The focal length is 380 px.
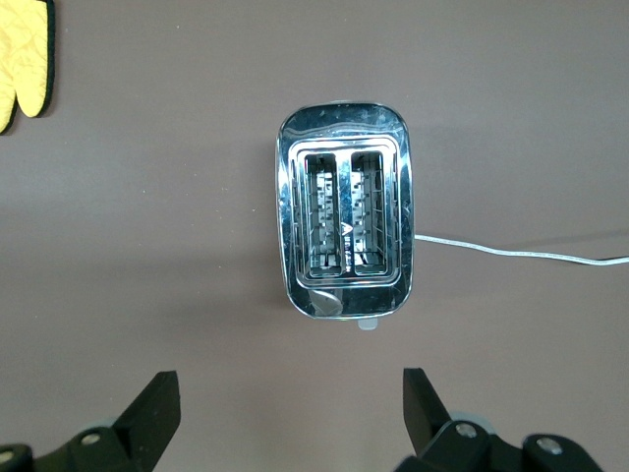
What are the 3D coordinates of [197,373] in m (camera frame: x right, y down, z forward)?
(-0.207, 0.235, 0.655)

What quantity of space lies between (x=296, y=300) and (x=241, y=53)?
1.301 ft

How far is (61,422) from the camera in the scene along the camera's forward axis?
676 millimetres

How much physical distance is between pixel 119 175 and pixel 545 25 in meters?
0.702

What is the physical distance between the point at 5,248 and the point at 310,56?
1.964 feet

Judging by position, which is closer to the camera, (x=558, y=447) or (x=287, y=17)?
(x=558, y=447)

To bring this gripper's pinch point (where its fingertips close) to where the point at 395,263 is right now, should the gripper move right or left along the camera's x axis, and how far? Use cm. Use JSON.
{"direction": "right", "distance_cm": 10.2}

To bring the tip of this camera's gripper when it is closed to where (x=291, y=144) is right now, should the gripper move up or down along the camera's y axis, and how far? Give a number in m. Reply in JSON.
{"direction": "up", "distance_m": 0.163}

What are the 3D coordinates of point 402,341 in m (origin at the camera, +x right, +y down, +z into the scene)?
(0.143, 0.174, 0.633)

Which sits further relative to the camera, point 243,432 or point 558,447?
point 243,432

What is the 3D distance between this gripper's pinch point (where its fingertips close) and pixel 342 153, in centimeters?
30.4

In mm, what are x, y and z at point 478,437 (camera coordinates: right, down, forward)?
(43, 53, 101)

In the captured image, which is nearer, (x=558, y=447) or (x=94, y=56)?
(x=558, y=447)

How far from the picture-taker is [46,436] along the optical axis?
680 millimetres

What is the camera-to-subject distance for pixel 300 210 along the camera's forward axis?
0.435 m

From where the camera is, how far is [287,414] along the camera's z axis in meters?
0.658

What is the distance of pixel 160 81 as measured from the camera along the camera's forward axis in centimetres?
59.7

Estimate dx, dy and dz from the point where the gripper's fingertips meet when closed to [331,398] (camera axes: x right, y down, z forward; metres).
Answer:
(0.036, 0.217, 0.487)

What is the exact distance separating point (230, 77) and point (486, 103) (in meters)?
0.398

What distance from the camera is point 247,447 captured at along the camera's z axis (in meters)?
0.669

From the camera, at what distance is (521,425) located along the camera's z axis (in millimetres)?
643

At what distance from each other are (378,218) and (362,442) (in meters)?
0.427

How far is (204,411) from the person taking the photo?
0.663 meters

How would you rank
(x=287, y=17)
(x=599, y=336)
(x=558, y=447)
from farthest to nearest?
(x=599, y=336) > (x=287, y=17) > (x=558, y=447)

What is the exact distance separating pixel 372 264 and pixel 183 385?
1.377 ft

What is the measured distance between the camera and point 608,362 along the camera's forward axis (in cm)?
62.3

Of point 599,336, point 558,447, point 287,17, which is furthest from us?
point 599,336
